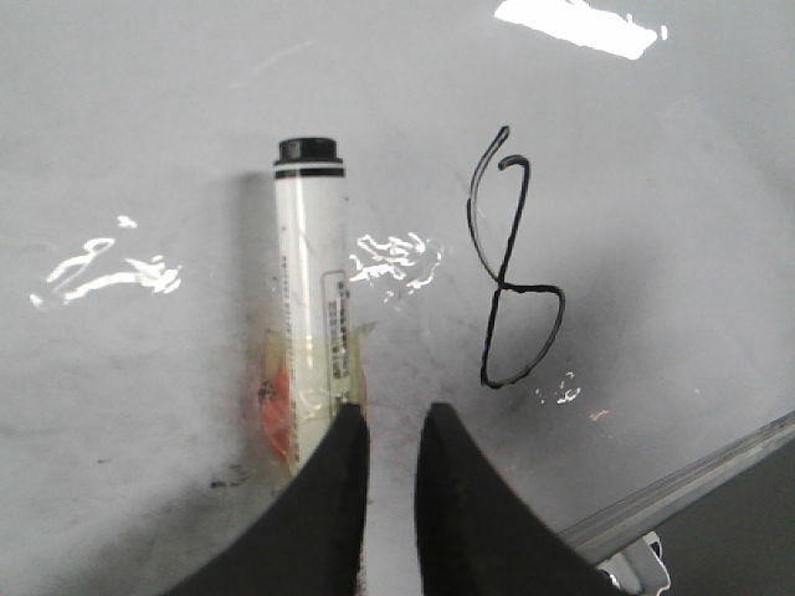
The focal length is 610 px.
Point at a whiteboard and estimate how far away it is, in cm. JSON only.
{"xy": [147, 112], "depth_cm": 13.0}
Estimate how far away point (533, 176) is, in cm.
21.9
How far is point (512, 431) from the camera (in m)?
0.23
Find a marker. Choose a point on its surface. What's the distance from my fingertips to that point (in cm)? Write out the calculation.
Where the fingertips would meet: at (396, 447), depth ≈ 11.6 cm
Marker: at (307, 170), depth ≈ 13.1 cm
Forward = object depth - fingertip depth = 13.1 - 11.6 = 1.5 cm
Right of the fingertips ≈ -1.9 cm
Down from the fingertips ≈ -5.5 cm
Distance = √(forward² + right² + down²) = √(1.5² + (-1.9)² + (-5.5)²) = 6.0 cm
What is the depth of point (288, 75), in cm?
15.1
